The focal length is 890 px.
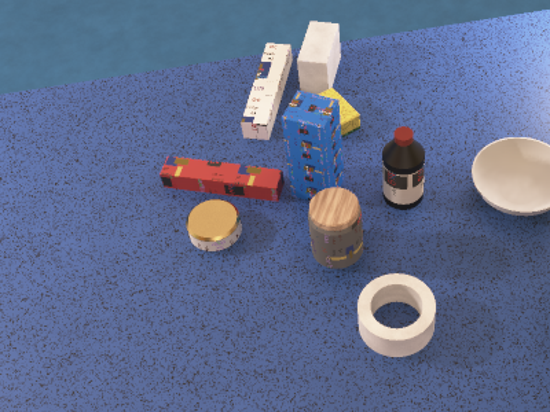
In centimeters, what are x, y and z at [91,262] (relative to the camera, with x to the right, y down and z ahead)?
(-28.5, 8.9, 145.2)

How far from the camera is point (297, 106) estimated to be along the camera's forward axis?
1363mm

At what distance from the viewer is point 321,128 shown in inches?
52.35

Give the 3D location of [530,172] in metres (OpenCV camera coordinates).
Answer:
(0.430, -0.057, 1.466)

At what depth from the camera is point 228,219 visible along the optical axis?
1433mm

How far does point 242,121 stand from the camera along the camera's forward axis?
1.561 meters

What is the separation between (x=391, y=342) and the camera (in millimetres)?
1253

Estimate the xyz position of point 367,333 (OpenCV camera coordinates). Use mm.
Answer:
(133, 182, 1270)

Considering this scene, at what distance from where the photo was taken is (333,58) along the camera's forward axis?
1.627 m

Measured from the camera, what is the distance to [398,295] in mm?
1329

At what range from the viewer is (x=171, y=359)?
4.348 ft

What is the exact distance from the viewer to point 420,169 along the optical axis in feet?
4.553
